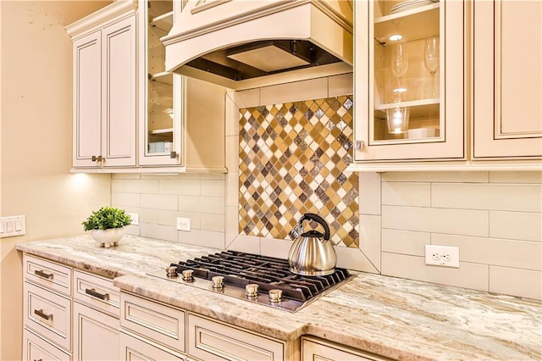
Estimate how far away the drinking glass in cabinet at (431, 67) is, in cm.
125.3
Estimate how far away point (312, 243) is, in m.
1.53
